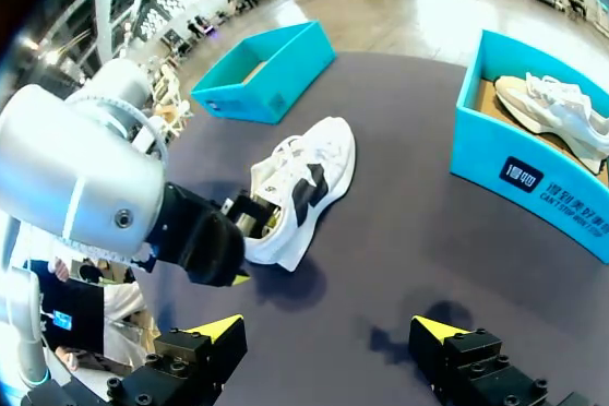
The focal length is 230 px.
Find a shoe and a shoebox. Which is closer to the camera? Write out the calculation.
Shoe: at (307, 175), depth ≈ 32.4 cm
Shoebox: at (261, 78), depth ≈ 40.1 cm
Depths: 32.4 < 40.1
Answer: shoe
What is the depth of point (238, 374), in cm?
35.6
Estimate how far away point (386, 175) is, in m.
0.363
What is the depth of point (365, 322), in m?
0.310
